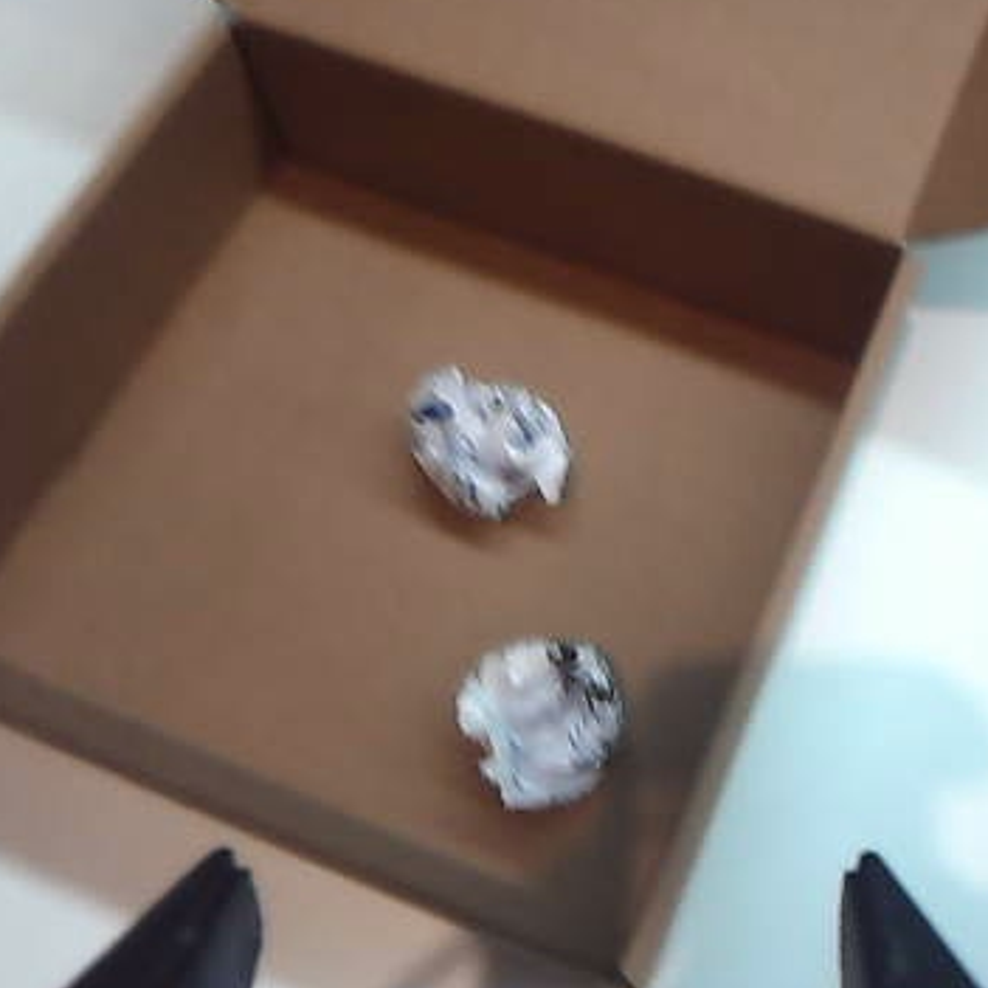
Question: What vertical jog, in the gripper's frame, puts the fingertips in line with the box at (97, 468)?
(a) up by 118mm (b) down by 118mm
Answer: (b)

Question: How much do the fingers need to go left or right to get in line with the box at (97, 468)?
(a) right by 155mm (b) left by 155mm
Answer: (b)

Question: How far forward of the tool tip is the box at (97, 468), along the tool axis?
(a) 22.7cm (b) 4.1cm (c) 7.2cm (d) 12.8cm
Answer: (a)

